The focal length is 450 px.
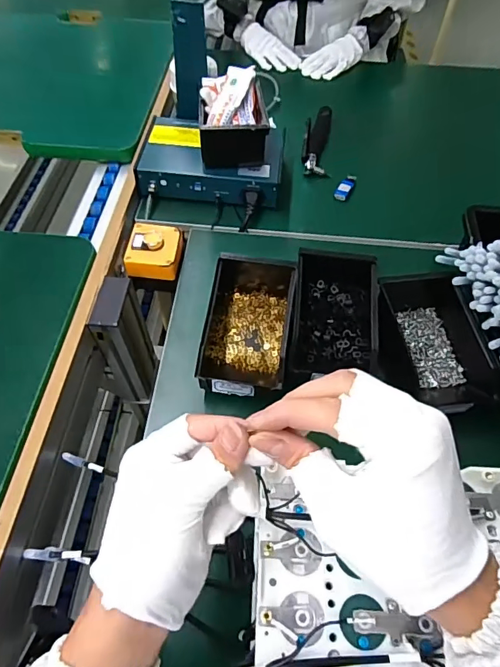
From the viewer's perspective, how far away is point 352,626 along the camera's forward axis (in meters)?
0.307

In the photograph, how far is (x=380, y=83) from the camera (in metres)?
1.138

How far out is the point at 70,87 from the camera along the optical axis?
2.011m

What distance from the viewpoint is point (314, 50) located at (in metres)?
1.037

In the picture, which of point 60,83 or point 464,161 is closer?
point 464,161

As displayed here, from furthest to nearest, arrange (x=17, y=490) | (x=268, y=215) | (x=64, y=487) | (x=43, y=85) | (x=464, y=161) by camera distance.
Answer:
(x=43, y=85), (x=464, y=161), (x=268, y=215), (x=64, y=487), (x=17, y=490)

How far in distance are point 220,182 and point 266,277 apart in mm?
192

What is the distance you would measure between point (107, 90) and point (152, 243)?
1.828 m

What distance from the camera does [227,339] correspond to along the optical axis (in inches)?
23.55

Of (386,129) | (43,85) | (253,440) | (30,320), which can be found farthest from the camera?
(43,85)

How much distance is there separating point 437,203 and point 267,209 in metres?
0.404

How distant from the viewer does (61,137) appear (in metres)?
2.082

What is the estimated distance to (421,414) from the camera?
219 mm

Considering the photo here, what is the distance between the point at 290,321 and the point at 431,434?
331mm

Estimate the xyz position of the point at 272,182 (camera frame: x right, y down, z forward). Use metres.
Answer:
(0.035, -0.236, 0.699)

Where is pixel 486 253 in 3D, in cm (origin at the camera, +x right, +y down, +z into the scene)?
(27.4, -9.2, 51.8)

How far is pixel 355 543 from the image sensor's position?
0.219m

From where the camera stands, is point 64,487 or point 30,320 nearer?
point 64,487

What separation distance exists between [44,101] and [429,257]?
2.035m

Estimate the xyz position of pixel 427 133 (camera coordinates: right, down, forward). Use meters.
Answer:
(0.430, -0.484, 1.081)

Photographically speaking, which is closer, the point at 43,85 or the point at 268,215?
the point at 268,215

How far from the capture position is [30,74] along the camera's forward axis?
1.909 meters

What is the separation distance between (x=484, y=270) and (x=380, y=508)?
1.304ft
